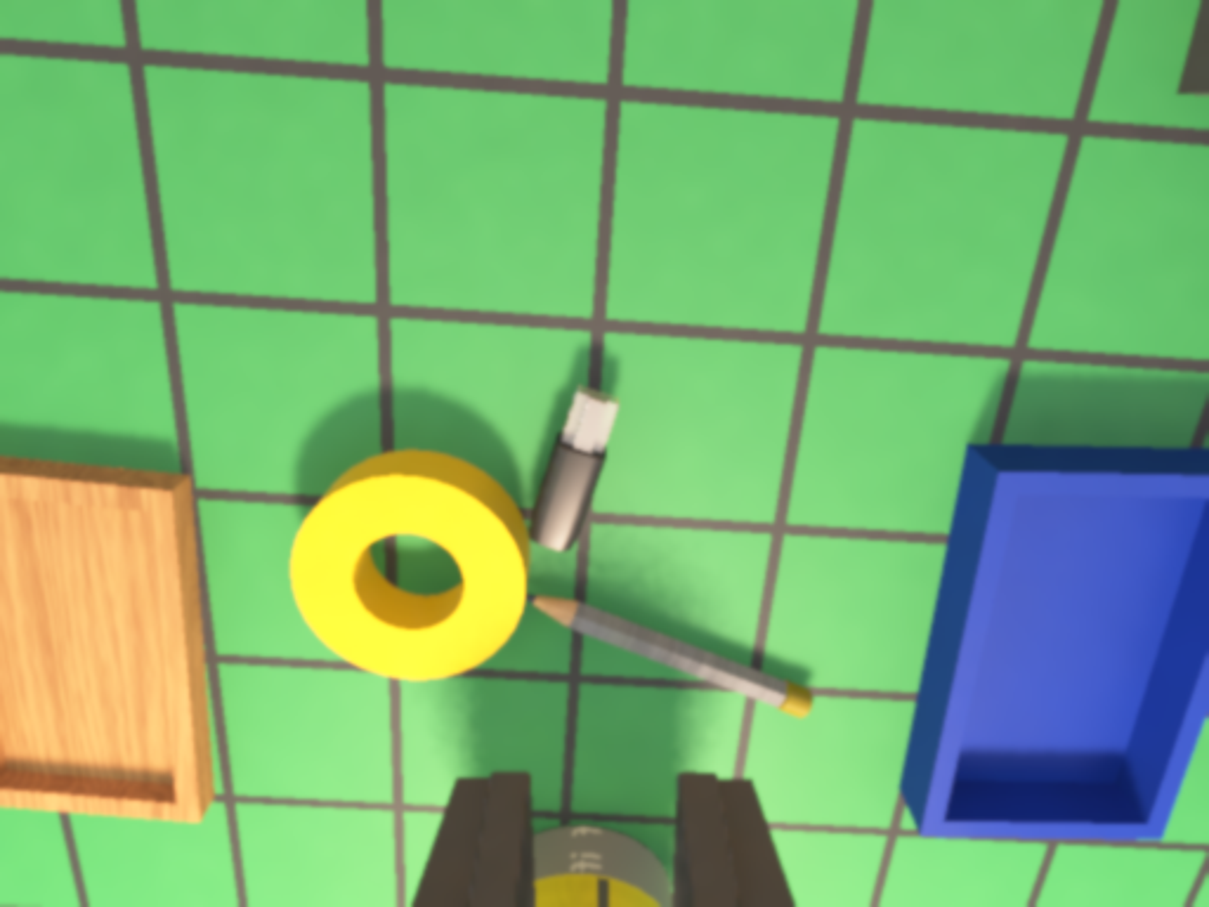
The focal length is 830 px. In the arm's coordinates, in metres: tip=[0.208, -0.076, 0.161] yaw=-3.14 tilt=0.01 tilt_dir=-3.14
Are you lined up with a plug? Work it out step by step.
Plug: pixel (572, 471)
Spot straight below the gripper: (602, 481)
Offset right in the picture ≈ -0.008 m
Offset up in the picture ≈ 0.009 m
Picture right, in the arm's axes = (cos(yaw), sin(yaw)) = (cos(-3.14), sin(-3.14)) = (-1.000, -0.002)
Picture up, in the arm's axes = (-sin(yaw), cos(yaw)) = (0.002, -1.000)
Move = offset right × picture right + offset up × picture up = -0.008 × (-1.000, -0.002) + 0.009 × (0.002, -1.000) = (0.008, -0.009) m
Target = tip + move = (0.208, -0.076) + (0.008, -0.009) = (0.216, -0.085) m
Length of the move = √(0.008² + (-0.009)²) = 0.012 m
Lined up (within 0.02 m)? 0.012 < 0.02, so yes
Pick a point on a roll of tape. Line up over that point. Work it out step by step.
Roll of tape: pixel (390, 612)
Spot straight below the gripper: (602, 481)
Offset right in the picture ≈ -0.063 m
Offset up in the picture ≈ -0.037 m
Picture right, in the arm's axes = (cos(yaw), sin(yaw)) = (cos(-3.14), sin(-3.14)) = (-1.000, -0.002)
Picture up, in the arm's axes = (-sin(yaw), cos(yaw)) = (0.002, -1.000)
Move = offset right × picture right + offset up × picture up = -0.063 × (-1.000, -0.002) + (-0.037) × (0.002, -1.000) = (0.063, 0.037) m
Target = tip + move = (0.208, -0.076) + (0.063, 0.037) = (0.271, -0.039) m
Length of the move = √(0.063² + 0.037²) = 0.073 m
Lined up before the move (within 0.02 m)? 0.073 ≥ 0.02, so no
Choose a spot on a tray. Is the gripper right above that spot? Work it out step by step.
Tray: pixel (1063, 646)
Spot straight below the gripper: (602, 481)
Offset right in the picture ≈ 0.146 m
Offset up in the picture ≈ -0.055 m
Picture right, in the arm's axes = (cos(yaw), sin(yaw)) = (cos(-3.14), sin(-3.14)) = (-1.000, -0.002)
Picture up, in the arm's axes = (-sin(yaw), cos(yaw)) = (0.002, -1.000)
Move = offset right × picture right + offset up × picture up = 0.146 × (-1.000, -0.002) + (-0.055) × (0.002, -1.000) = (-0.146, 0.055) m
Target = tip + move = (0.208, -0.076) + (-0.146, 0.055) = (0.062, -0.021) m
Length of the move = √((-0.146)² + 0.055²) = 0.156 m
Lined up (within 0.02 m)? 0.156 ≥ 0.02, so no
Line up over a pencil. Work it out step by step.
Pencil: pixel (676, 655)
Spot straight below the gripper: (602, 481)
Offset right in the picture ≈ 0.023 m
Offset up in the picture ≈ -0.055 m
Picture right, in the arm's axes = (cos(yaw), sin(yaw)) = (cos(-3.14), sin(-3.14)) = (-1.000, -0.002)
Picture up, in the arm's axes = (-sin(yaw), cos(yaw)) = (0.002, -1.000)
Move = offset right × picture right + offset up × picture up = 0.023 × (-1.000, -0.002) + (-0.055) × (0.002, -1.000) = (-0.023, 0.055) m
Target = tip + move = (0.208, -0.076) + (-0.023, 0.055) = (0.185, -0.021) m
Length of the move = √((-0.023)² + 0.055²) = 0.060 m
Lined up before the move (within 0.02 m)? 0.060 ≥ 0.02, so no
